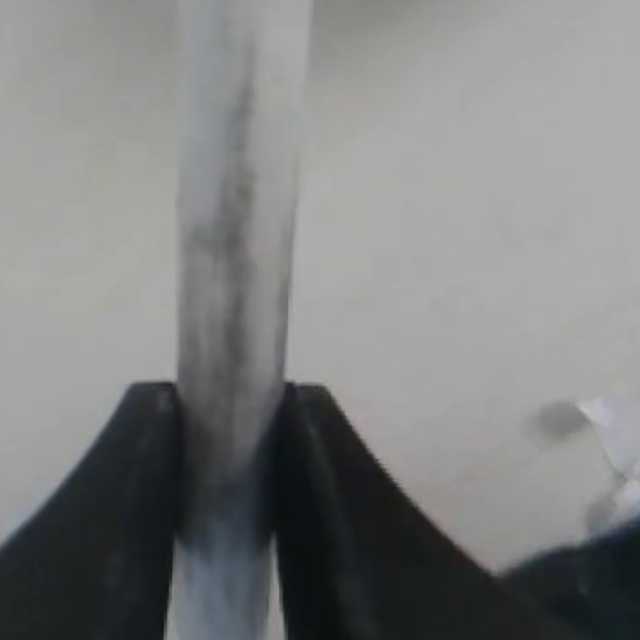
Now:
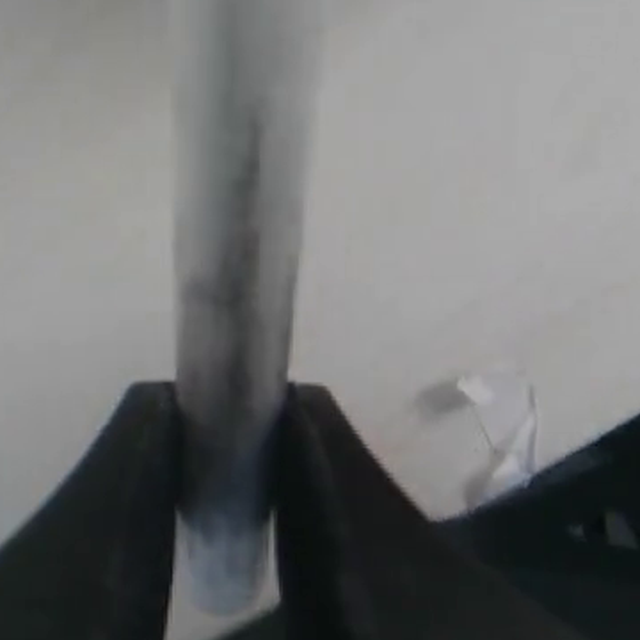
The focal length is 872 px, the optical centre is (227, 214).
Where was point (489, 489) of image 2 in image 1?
[611, 515]
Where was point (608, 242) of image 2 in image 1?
out of view
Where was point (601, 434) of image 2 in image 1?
out of view
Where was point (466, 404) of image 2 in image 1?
[586, 425]
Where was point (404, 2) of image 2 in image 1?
[514, 29]
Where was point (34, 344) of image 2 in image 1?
[157, 361]
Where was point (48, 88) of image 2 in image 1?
[175, 118]
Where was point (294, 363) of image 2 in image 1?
[408, 383]
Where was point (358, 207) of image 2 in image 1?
[471, 227]
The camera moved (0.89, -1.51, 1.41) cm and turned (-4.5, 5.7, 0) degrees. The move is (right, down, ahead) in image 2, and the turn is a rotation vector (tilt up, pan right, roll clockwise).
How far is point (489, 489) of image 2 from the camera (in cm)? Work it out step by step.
Match in image 1: (611, 515)
Lens distortion: small
Without the rotation = (611, 515) rotated by (4.5, -5.7, 0) degrees = (504, 431)
Parallax in y = 431 − 489 = -58 px
Pixels from centre = 431 − 214 = 217 px
Depth = (focal length × move down − pixels from centre × move ahead) ÷ parallax = (872 × (-1.51) − 217 × 1.41) ÷ (-58) = (-1316.72 − 305.97) ÷ (-58) = -1622.69 ÷ (-58) = 28.0 cm
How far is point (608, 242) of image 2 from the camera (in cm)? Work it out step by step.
Match in image 1: out of view, so can't triangulate
Estimated depth ≈ 25.6 cm
